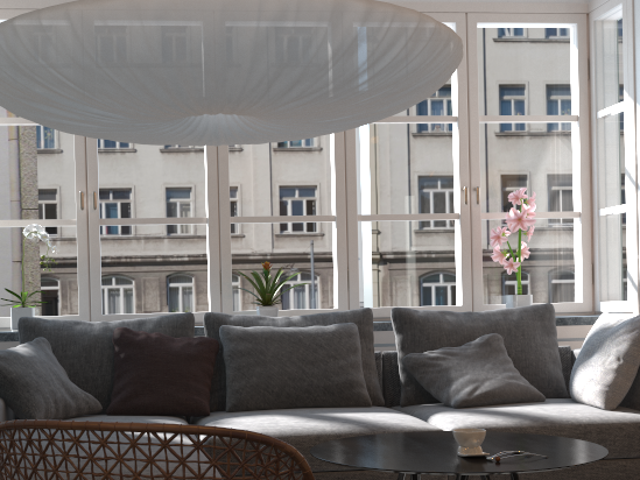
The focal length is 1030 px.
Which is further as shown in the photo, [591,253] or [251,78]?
[591,253]

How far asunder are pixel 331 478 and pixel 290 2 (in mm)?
2096

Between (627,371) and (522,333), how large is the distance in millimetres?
692

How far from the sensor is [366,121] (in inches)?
129

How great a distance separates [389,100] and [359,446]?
1.02 m

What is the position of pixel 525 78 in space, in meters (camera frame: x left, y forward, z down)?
(-10.55, 55.21, -8.28)

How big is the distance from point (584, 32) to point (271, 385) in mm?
2791

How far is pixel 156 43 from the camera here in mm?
2492

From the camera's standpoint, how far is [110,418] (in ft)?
14.0

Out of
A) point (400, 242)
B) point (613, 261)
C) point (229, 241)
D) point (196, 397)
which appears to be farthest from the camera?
point (400, 242)

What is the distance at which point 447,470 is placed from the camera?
2626 mm

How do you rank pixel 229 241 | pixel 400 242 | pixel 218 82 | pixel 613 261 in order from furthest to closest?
pixel 400 242 → pixel 613 261 → pixel 229 241 → pixel 218 82

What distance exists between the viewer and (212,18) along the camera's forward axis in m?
2.45

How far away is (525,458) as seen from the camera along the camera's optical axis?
9.21ft

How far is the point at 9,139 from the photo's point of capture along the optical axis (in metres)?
60.6

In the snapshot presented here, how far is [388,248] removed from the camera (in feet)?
184

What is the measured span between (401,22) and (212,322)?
2487 millimetres

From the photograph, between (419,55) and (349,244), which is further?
(349,244)

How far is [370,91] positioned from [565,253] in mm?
52427

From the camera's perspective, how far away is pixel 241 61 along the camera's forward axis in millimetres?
2567

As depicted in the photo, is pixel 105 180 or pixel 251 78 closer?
pixel 251 78

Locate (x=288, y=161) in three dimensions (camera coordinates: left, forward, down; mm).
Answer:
(1839, 59773, -4487)

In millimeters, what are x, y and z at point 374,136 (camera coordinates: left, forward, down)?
(-2913, 56719, -5527)
